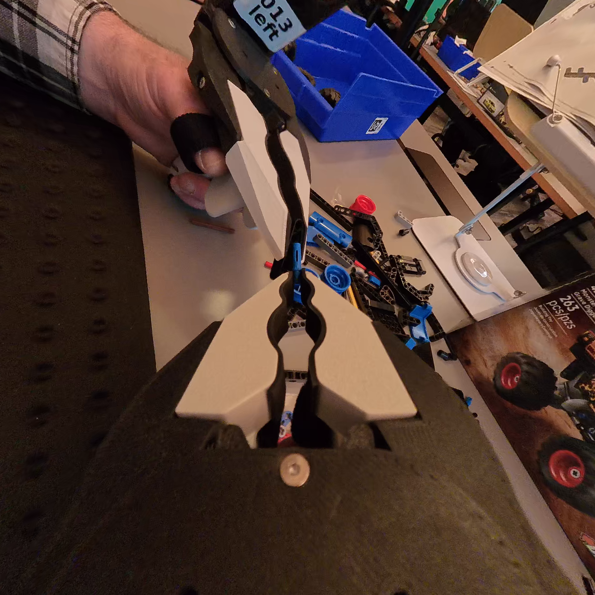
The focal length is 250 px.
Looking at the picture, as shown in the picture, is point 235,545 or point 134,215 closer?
point 235,545

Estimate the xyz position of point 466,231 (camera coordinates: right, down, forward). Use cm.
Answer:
(28.9, -11.2, 42.6)

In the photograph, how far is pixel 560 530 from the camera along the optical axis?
0.798ft

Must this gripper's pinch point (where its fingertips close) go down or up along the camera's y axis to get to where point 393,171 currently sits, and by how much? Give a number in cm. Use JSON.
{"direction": "up", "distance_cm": 22.2}

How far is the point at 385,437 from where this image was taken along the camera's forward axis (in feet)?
0.194

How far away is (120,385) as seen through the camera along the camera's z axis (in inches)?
5.59

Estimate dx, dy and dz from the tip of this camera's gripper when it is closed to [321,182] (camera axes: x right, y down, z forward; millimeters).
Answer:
(34, -149, 203)

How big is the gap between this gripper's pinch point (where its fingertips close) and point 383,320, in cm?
15.6

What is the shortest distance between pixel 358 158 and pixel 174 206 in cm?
33.7

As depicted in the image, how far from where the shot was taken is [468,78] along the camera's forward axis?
172.8cm

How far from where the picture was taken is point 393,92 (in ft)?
1.273

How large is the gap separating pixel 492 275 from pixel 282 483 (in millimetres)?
503

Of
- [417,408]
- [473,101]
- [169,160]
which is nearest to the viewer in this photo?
[417,408]

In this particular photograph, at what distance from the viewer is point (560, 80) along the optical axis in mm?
280

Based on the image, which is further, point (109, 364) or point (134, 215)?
point (134, 215)

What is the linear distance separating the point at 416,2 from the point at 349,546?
1.241 m

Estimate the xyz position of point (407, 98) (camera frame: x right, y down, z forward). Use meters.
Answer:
(0.189, -0.342, 0.428)

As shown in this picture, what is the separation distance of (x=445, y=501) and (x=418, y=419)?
1.9 cm

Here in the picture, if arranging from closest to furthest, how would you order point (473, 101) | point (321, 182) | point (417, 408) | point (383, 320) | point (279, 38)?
point (417, 408) < point (279, 38) < point (383, 320) < point (321, 182) < point (473, 101)

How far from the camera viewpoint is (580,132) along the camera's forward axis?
0.850ft

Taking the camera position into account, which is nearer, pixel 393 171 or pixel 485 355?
pixel 485 355

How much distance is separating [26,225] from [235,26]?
18.5 cm

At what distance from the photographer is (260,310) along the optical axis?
10.0cm

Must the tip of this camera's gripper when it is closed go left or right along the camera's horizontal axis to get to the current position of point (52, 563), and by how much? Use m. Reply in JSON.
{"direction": "left", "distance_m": 0.041}

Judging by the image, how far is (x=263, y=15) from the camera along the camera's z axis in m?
0.161

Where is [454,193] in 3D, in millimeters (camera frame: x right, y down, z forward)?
(343, -228, 546)

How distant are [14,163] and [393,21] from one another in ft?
9.246
